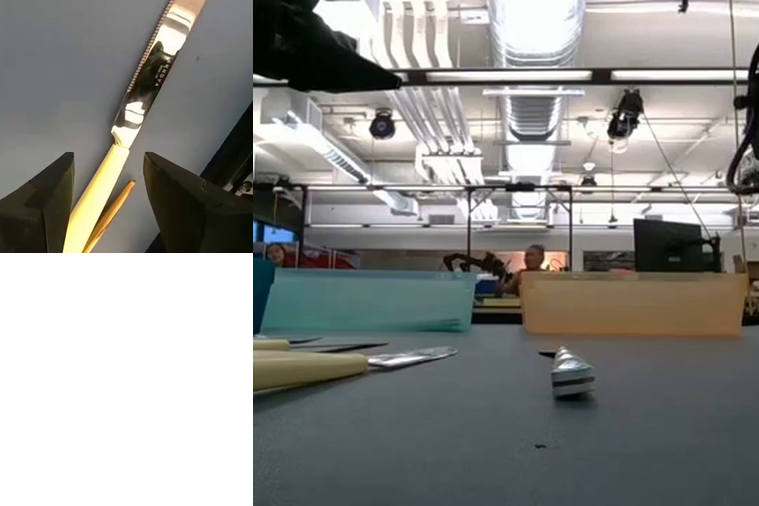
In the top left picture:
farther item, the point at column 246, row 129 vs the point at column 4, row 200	The point at column 246, row 129
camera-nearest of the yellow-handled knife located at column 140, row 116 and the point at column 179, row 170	The point at column 179, row 170
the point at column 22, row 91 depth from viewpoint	11.1 centimeters
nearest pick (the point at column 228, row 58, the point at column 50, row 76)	The point at column 50, row 76
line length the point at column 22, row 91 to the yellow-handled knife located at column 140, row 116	6.7 centimeters
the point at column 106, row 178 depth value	15.0 centimeters
